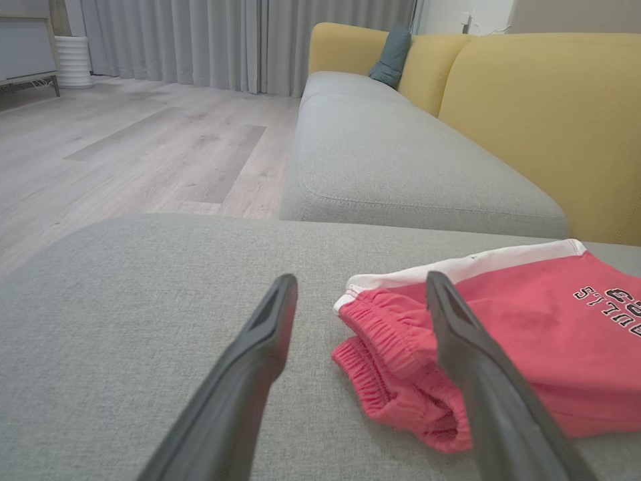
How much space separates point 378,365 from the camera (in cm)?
16.9

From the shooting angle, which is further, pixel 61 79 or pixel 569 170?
pixel 61 79

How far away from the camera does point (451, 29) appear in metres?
2.175

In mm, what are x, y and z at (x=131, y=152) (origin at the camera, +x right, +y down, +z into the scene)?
(-869, -406, 1621)

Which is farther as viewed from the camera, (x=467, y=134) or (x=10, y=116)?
(x=10, y=116)

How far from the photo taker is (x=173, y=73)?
3404mm

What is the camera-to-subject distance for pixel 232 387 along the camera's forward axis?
6.6 centimetres

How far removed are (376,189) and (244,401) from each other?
20.83 inches

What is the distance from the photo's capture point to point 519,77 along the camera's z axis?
87.6cm

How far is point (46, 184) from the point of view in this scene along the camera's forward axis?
49.68 inches

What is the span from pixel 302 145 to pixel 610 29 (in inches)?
40.86

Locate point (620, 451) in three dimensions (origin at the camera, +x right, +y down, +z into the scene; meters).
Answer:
(0.172, 0.122, 0.157)

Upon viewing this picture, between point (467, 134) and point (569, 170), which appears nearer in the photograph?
point (569, 170)

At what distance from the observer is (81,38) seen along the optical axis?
2.615 meters

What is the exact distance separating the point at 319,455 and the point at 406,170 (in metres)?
0.551

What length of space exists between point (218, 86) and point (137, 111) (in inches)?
53.92

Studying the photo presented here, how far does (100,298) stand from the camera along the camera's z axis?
10.20 inches

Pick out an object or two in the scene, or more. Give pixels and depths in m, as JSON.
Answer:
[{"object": "yellow backrest", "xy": [600, 134], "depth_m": 0.579}]
